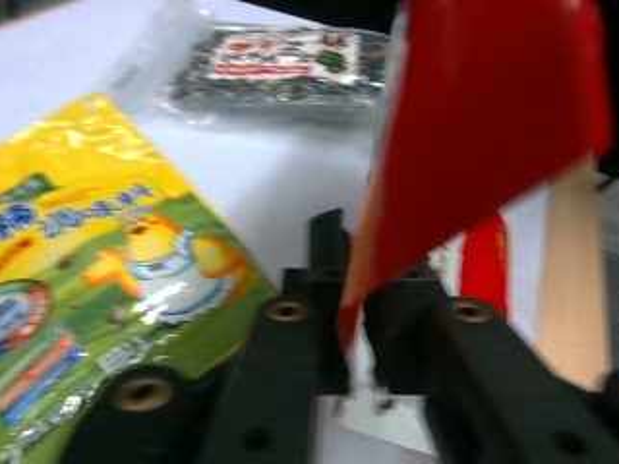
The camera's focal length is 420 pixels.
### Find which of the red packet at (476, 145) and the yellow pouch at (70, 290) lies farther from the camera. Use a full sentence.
Between the red packet at (476, 145) and the yellow pouch at (70, 290), the one lying at greater depth is the yellow pouch.

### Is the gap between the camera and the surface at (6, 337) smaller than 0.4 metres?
Yep.

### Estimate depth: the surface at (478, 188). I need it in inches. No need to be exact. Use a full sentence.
The distance between the lens and the surface at (478, 188) is 2 inches.

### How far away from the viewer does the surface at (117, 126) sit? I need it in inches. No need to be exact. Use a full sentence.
Along the camera's viewing axis, the surface at (117, 126) is 11 inches out.

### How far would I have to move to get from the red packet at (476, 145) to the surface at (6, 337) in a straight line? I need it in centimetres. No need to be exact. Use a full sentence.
The red packet at (476, 145) and the surface at (6, 337) sit about 20 centimetres from each other.

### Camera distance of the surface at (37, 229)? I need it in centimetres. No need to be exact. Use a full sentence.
Relative to the camera, the surface at (37, 229) sits at a depth of 21 centimetres.

